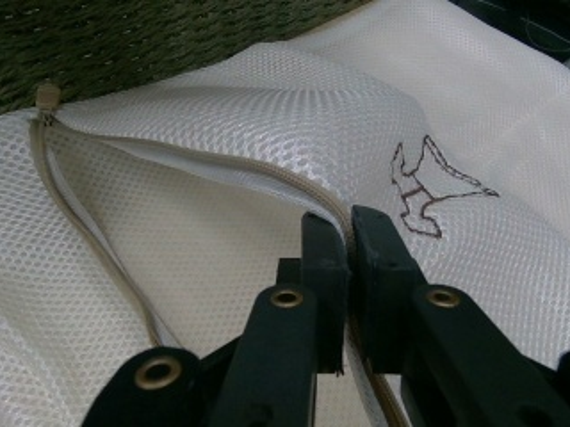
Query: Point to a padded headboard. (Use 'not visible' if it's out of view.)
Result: not visible
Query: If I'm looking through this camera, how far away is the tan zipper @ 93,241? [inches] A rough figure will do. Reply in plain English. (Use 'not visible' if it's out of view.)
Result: The picture puts the tan zipper @ 93,241 at a depth of 9 inches.
